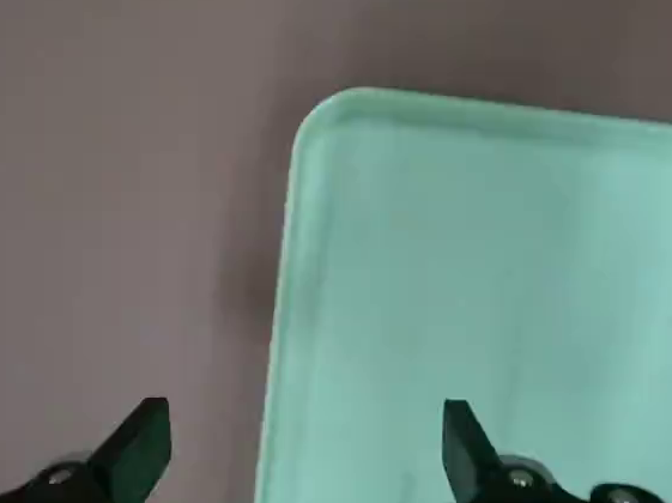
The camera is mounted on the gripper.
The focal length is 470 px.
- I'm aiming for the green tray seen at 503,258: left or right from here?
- Right.
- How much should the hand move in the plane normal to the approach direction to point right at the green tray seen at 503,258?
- Right by 9.4 cm, then up by 3.9 cm.
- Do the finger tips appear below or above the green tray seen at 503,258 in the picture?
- Below.
